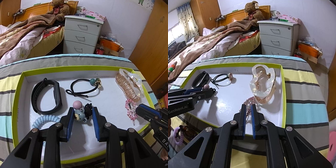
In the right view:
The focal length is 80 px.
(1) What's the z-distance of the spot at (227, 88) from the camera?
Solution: Around 18.2 centimetres.
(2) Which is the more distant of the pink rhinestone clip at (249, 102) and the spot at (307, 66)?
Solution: My answer is the spot at (307, 66).
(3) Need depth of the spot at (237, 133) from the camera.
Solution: Estimated at 6.2 centimetres.
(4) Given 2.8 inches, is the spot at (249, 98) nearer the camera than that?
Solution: no
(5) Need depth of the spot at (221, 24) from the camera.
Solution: 152.2 centimetres.
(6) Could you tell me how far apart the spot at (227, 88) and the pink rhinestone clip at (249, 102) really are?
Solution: Best guess: 6.8 centimetres.
